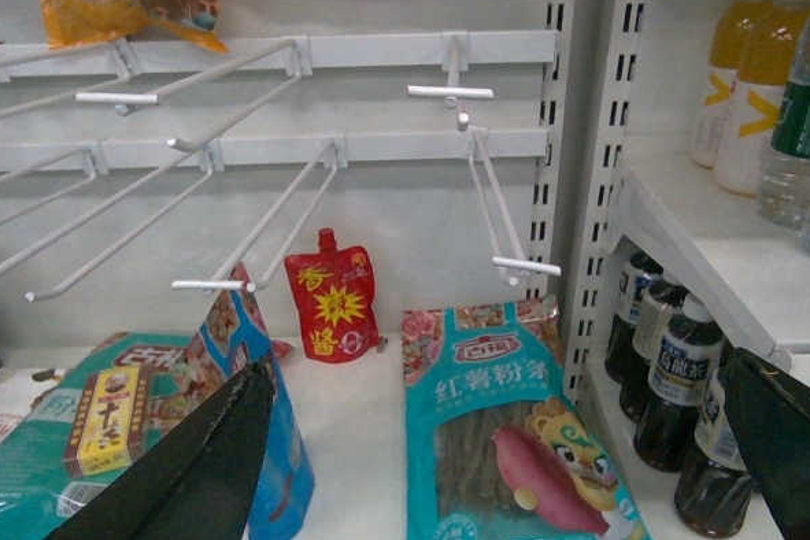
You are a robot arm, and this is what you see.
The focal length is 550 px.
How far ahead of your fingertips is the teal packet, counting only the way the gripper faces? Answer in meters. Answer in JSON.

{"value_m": 0.257}

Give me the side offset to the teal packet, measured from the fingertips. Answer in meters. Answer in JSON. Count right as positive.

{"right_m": 0.062}

